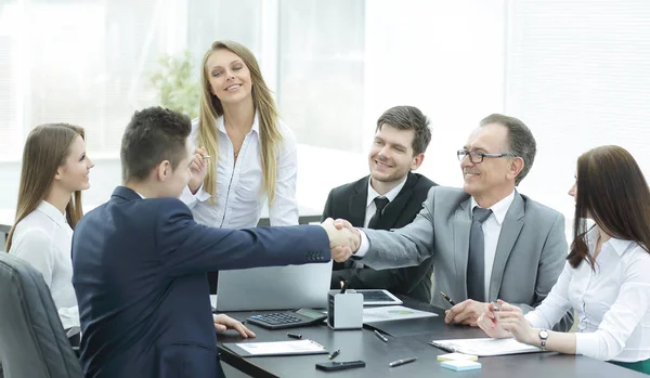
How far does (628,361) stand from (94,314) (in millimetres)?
1586

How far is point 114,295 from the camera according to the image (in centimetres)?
253

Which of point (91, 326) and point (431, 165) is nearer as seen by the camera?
point (91, 326)

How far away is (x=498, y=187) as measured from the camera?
3.42 metres

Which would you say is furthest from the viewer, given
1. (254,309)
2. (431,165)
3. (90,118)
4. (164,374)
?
(90,118)

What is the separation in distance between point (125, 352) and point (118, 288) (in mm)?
175

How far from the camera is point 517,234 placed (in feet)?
10.9

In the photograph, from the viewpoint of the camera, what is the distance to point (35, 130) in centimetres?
337

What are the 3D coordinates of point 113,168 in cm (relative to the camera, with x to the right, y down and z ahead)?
(-164, -16, 722)

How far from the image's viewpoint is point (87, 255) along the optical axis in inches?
102

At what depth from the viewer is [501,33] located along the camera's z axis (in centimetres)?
526

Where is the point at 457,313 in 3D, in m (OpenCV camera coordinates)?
(0.43, 0.40, 3.01)

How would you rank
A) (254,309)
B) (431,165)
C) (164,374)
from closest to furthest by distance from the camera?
(164,374) → (254,309) → (431,165)

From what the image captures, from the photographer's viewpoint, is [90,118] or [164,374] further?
[90,118]

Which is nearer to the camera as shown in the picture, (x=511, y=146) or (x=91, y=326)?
(x=91, y=326)

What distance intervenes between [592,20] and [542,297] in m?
1.91

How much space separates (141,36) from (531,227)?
188 inches

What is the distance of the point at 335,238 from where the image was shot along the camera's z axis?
3.03m

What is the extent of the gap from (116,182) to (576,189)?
4909 millimetres

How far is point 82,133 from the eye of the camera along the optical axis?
3.57 meters

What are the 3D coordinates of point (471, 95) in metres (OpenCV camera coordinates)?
(0.88, -0.56, 5.55)

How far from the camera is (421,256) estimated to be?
3.56 metres

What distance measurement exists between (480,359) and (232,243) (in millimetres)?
757
